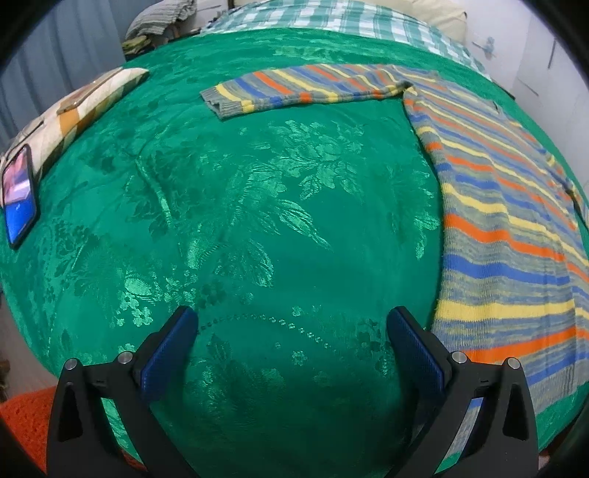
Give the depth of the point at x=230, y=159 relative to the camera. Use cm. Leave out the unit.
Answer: 15.3
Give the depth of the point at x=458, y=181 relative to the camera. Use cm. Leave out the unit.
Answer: 13.9
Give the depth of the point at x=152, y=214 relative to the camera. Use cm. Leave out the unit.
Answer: 13.1
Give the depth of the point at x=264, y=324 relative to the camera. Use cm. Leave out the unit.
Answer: 10.1
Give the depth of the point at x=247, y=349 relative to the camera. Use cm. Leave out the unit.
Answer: 9.5
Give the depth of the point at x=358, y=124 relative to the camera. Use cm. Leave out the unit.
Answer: 17.7
